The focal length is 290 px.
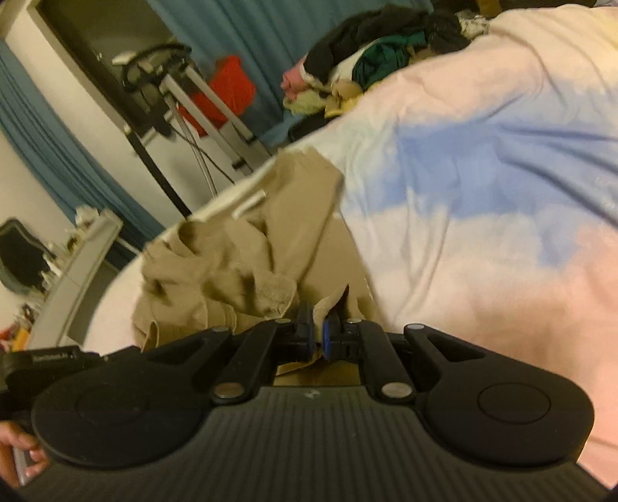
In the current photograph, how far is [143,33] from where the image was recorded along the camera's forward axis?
1.071m

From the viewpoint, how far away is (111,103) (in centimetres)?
128.1

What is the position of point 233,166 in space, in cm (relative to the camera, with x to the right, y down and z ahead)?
(-27.0, -25.6, 92.3)

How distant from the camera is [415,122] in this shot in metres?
0.252

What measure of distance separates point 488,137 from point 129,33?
6.060ft

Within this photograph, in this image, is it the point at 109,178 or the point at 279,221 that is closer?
the point at 279,221

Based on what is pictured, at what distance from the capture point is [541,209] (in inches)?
5.27

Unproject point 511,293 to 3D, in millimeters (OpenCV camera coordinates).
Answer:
(103, 27, 121)

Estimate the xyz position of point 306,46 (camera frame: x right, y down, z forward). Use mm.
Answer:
(-34, -896, 1093)

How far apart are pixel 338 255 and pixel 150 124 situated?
1.616 metres

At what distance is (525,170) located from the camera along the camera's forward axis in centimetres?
15.6

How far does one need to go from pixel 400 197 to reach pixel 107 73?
1.918m

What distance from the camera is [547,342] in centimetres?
9.4

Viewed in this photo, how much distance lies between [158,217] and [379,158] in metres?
1.835

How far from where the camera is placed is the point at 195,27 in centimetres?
95.8

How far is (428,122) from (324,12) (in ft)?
3.876

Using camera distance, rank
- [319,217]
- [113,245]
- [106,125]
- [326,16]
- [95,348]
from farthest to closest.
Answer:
[113,245] > [106,125] > [326,16] > [95,348] > [319,217]

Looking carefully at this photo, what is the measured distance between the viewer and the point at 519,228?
0.138 meters

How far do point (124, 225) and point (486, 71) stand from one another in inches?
77.76

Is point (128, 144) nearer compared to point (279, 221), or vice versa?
point (279, 221)

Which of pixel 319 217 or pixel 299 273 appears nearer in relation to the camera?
pixel 299 273

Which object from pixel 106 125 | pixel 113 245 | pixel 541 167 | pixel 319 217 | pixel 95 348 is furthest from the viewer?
pixel 113 245

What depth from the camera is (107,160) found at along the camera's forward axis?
142.3cm
